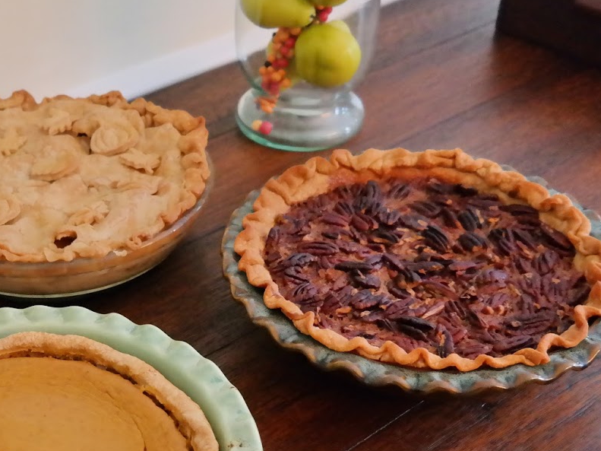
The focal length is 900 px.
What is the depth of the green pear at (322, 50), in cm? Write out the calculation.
Edges: (293, 55), (362, 55)
Physical size ≈ 8.2 cm
Size in the image = 362 − 293 = 69 px
Distance = focal length × physical size ÷ size in the image = 900 × 8.2 ÷ 69 = 107.0 cm
